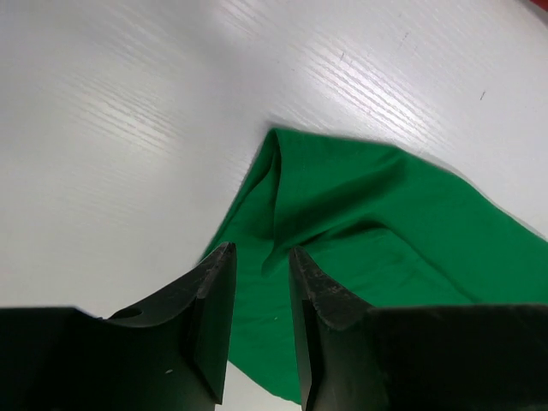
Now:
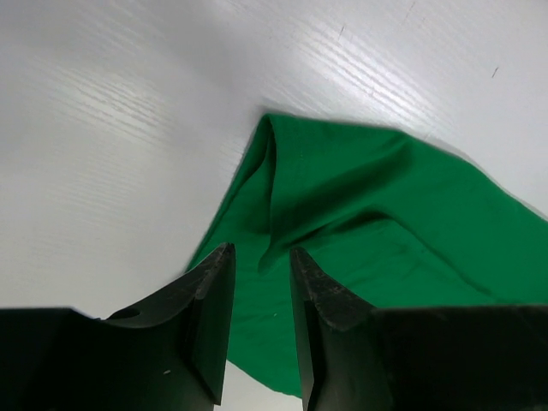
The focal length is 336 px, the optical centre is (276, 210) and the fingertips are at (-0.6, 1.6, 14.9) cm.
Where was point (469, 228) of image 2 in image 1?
[462, 239]
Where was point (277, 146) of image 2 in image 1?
[282, 157]
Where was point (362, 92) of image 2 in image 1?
[361, 110]
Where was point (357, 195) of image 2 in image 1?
[355, 205]
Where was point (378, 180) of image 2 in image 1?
[375, 191]
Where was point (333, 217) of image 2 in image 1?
[332, 224]
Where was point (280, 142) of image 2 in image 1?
[285, 154]
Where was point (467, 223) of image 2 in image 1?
[460, 234]
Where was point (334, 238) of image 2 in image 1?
[333, 243]
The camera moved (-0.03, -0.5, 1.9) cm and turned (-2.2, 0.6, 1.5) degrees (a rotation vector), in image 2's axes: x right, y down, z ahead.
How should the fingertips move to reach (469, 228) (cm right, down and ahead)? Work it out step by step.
Same point in image 1: (462, 239)
Lens distortion: small, but there's too little parallax to triangulate reliably
Depth ≈ 30.0 cm
Right of the camera ≈ 17.4 cm
Down from the camera ≈ 1.6 cm
Offset = (right, down, depth) − fingertips = (17.4, 1.6, 30.0) − (-0.6, 1.6, 14.9) = (18.0, 0.0, 15.1) cm
Between the fingers? no
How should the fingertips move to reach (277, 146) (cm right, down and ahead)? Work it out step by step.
Same point in image 1: (282, 157)
Lens distortion: small
Corrected for the turn = (282, 157) rotated by (2.2, -0.6, -1.5) degrees = (277, 144)
Disparity in y = 144 − 146 = -2 px, too small to triangulate
Depth ≈ 21.1 cm
Right of the camera = (x − centre x) × depth ÷ focal length = (277 − 276) × 21.1 ÷ 336 = 0.1 cm
Down from the camera = (y − centre y) × depth ÷ focal length = (146 − 210) × 21.1 ÷ 336 = -4.0 cm
Offset = (right, down, depth) − fingertips = (0.1, -4.0, 21.1) − (-0.6, 1.6, 14.9) = (0.7, -5.6, 6.2) cm
Between the fingers? no
